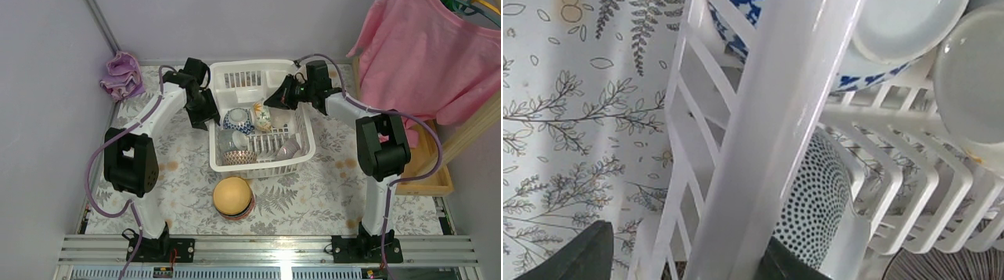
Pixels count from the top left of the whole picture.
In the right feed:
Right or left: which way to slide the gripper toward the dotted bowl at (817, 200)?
right
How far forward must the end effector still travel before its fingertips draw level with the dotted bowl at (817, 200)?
3.0 cm
